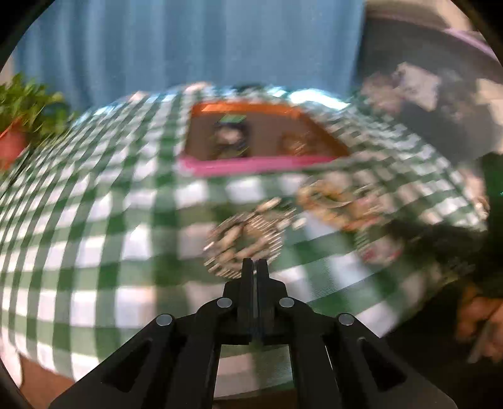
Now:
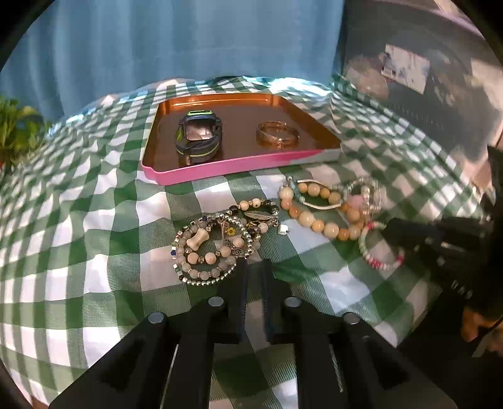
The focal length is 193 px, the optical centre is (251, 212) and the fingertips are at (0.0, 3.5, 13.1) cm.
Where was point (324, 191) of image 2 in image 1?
[335, 192]
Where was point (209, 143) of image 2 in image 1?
[239, 146]
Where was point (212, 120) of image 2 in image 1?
[241, 126]
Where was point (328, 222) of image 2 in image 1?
[337, 216]
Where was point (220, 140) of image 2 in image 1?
[248, 144]
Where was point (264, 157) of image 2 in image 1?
[286, 161]
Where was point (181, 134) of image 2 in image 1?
[214, 136]
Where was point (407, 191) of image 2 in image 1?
[409, 199]
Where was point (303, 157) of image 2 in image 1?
[319, 163]
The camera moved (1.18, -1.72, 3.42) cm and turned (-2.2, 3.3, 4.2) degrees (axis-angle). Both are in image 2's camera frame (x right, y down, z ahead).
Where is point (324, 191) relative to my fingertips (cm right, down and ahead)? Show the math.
Same point in image 1: (335, 192)
Lens distortion: small
With the camera's turn undone = (335, 192) rotated by (2.2, -3.3, -4.2) degrees = (321, 179)
Disparity in y = 179 - 191 = -12 px
Pixels from centre = 179 - 212 = -33 px
Depth = (focal length * move down - pixels from centre * move ahead) / disparity = (193 * (-1.72) - (-33) * 3.42) / (-12) = (-331.96 - (-112.86)) / (-12) = -219.1 / (-12) = 18.3 cm
Right of the camera ≈ 7.3 cm
Down from the camera ≈ -2.1 cm
Offset = (right, down, depth) - fingertips = (7.3, -2.1, 18.3) - (0.0, 3.5, 13.1) = (7.3, -5.6, 5.2) cm
Between the fingers? no
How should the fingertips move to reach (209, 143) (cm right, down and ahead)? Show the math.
Same point in image 1: (239, 146)
Lens distortion: too large to triangulate
Depth ≈ 19.4 cm
Right of the camera ≈ -4.5 cm
Down from the camera ≈ -7.4 cm
Offset = (right, down, depth) - fingertips = (-4.5, -7.4, 19.4) - (0.0, 3.5, 13.1) = (-4.5, -10.9, 6.3) cm
Between the fingers? no
